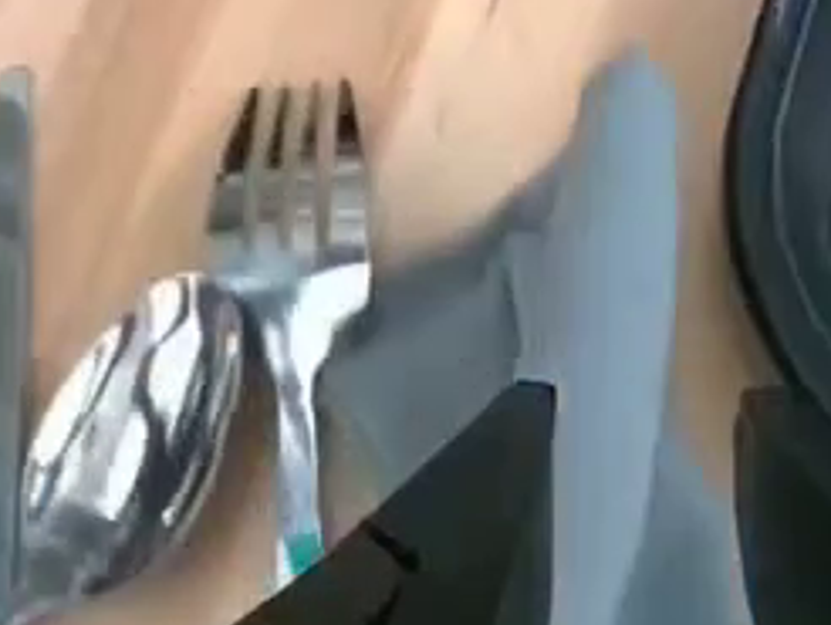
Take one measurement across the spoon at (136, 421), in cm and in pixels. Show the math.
True size ≈ 5.9 cm
Endpoints: (70, 607), (188, 276)
Size in the image = √((188 − 70)² + (607 − 276)²) = 351 px
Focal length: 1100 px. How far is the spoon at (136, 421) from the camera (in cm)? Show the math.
Distance = focal length × true size ÷ size in the image = 1100 × 5.9 ÷ 351 = 18.5 cm
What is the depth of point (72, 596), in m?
0.182
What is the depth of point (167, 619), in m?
0.188
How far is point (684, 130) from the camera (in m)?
0.220
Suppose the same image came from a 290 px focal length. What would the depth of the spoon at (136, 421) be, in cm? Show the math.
Distance = focal length × true size ÷ size in the image = 290 × 5.9 ÷ 351 = 4.9 cm
